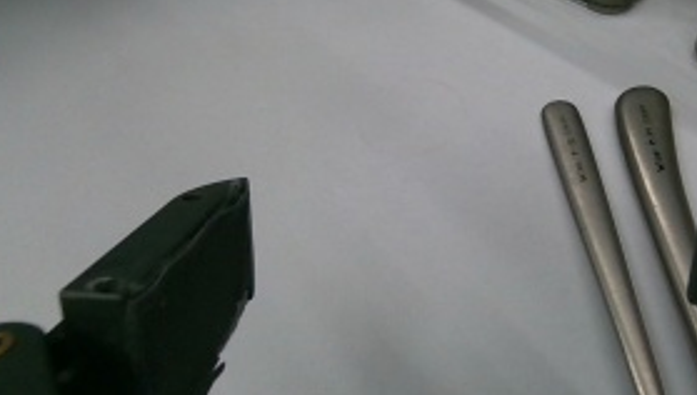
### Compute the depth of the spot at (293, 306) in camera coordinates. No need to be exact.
Depth: 160 mm.

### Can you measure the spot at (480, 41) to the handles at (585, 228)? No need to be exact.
Best guess: 96 mm.

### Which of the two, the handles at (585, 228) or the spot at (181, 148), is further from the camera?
Probably the spot at (181, 148).

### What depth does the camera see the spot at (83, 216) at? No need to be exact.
203 mm, roughly.

